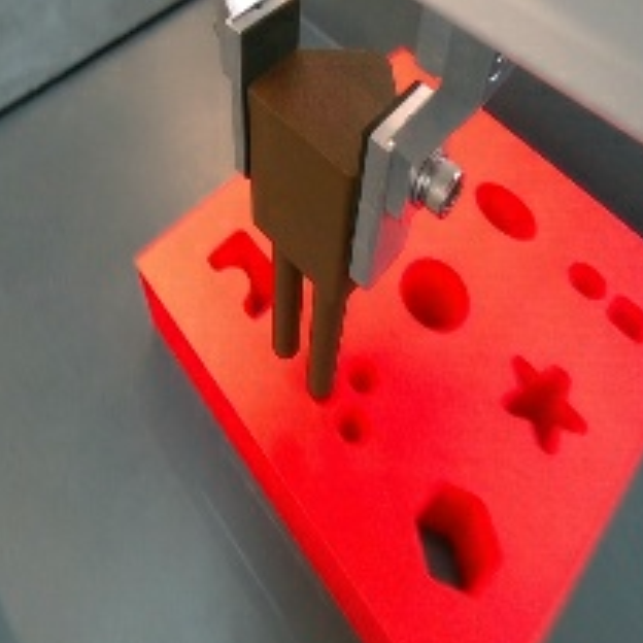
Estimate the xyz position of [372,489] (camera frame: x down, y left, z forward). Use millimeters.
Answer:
(56, -22, 220)

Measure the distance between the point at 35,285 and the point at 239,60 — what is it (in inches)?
9.71

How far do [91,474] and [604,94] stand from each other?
26.8cm

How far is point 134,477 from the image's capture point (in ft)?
0.855

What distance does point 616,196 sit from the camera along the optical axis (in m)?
0.330

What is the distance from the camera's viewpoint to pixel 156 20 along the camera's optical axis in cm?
42.9

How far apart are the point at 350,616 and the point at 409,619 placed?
0.042m

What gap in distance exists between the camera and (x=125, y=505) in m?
0.254

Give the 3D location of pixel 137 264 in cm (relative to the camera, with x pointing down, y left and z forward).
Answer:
(-2.4, 10.2, 26.0)

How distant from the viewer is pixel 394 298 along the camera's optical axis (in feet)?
0.862

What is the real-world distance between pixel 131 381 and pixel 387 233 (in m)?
0.210

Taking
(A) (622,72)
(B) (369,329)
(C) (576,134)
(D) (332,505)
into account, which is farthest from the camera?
(C) (576,134)

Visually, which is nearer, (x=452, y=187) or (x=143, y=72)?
(x=452, y=187)

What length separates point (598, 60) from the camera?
62 millimetres

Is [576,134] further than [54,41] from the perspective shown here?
No

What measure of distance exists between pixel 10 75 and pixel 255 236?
255 mm

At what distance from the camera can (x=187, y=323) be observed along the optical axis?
24.7cm

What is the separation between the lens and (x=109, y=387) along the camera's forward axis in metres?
0.280

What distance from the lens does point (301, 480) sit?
219mm

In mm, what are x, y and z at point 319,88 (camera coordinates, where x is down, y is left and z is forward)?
(-48, 0, 132)

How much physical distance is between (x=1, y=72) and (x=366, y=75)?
361 mm

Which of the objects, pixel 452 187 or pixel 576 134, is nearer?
pixel 452 187

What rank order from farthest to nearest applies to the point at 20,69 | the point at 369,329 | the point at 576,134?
the point at 20,69
the point at 576,134
the point at 369,329
